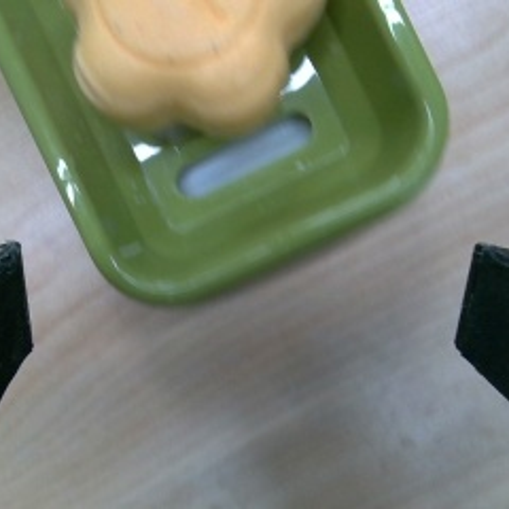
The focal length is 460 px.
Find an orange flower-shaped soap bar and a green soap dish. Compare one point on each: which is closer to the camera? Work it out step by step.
Orange flower-shaped soap bar: at (181, 60), depth ≈ 9.5 cm
Green soap dish: at (177, 240), depth ≈ 13.6 cm
Comparison: 9.5 < 13.6
Answer: orange flower-shaped soap bar
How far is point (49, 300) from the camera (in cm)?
15.6
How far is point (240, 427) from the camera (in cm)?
15.1
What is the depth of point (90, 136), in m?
0.124
